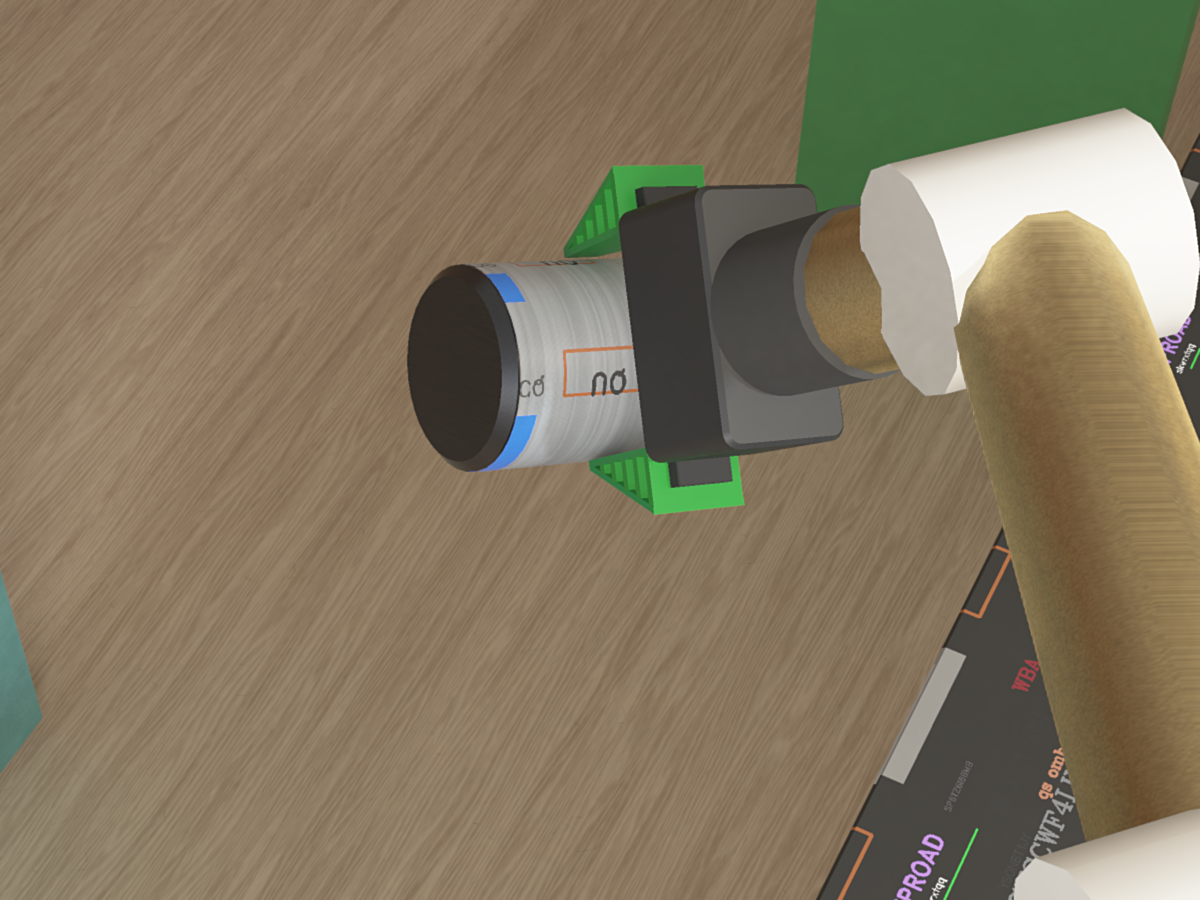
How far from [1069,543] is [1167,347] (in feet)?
2.434

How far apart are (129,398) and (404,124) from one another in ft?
1.526

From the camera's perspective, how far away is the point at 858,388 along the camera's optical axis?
247.9 cm

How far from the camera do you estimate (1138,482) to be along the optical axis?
1.897ft

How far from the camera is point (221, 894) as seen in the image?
2115mm

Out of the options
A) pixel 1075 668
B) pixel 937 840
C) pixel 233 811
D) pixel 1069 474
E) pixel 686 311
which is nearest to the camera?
pixel 1075 668

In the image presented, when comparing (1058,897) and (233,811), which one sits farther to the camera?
(233,811)

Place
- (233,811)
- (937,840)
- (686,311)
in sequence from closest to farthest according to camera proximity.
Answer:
(686,311)
(937,840)
(233,811)

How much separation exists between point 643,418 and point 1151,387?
25.2 cm

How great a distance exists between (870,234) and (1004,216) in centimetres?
5.6

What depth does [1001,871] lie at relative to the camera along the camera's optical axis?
109.4 cm

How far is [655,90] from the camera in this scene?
2738mm

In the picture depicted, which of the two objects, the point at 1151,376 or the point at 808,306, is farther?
the point at 808,306

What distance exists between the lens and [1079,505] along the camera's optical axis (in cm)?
57.8

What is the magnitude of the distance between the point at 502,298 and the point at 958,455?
161.9 cm

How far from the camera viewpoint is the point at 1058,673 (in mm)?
553

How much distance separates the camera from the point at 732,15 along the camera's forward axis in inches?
110.88

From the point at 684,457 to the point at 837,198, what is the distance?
5.839 feet

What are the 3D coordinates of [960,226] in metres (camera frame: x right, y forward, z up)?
(0.098, 0.676, 0.061)

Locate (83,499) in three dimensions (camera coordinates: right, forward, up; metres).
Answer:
(-0.494, 2.371, -0.047)

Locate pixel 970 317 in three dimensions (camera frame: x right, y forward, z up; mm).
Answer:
(100, 667, 36)

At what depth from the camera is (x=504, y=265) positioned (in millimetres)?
879
